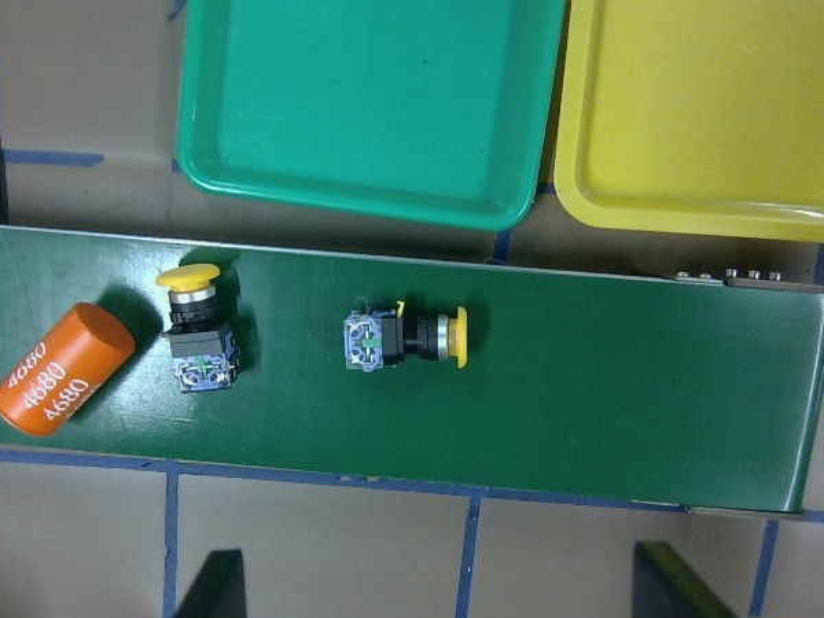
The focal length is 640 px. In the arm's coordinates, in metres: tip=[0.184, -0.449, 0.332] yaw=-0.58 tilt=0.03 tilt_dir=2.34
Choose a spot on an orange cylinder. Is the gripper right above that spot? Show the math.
Orange cylinder: pixel (89, 344)
Where the gripper would land: (420, 375)
Error right in the image ≈ -0.204 m
Error up in the image ≈ 0.029 m
Image right, in the arm's axes = (cos(yaw), sin(yaw)) = (cos(-0.58), sin(-0.58)) = (0.836, -0.548)
Image up, in the arm's axes = (-sin(yaw), cos(yaw)) = (0.548, 0.836)
Move = error right × image right + error up × image up = -0.204 × (0.836, -0.548) + 0.029 × (0.548, 0.836) = (-0.155, 0.136) m
Goal = tip + move = (0.184, -0.449) + (-0.155, 0.136) = (0.029, -0.313) m
Distance to move = √((-0.155)² + 0.136²) = 0.206 m
Lined up (within 0.02 m)? 0.206 ≥ 0.02, so no
